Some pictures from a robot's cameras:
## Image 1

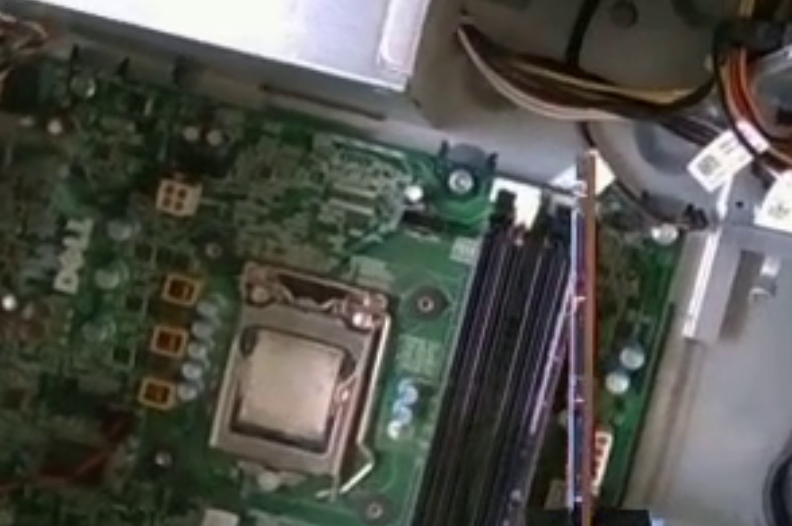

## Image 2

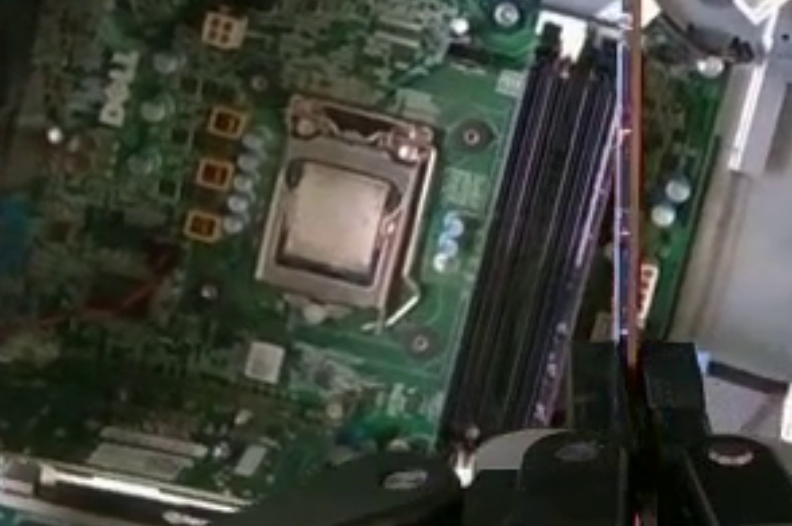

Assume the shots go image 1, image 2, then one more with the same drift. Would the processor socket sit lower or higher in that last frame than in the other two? Higher.
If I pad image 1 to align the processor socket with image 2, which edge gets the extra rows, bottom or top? Bottom.
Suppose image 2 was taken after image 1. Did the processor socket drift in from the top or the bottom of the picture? The bottom.
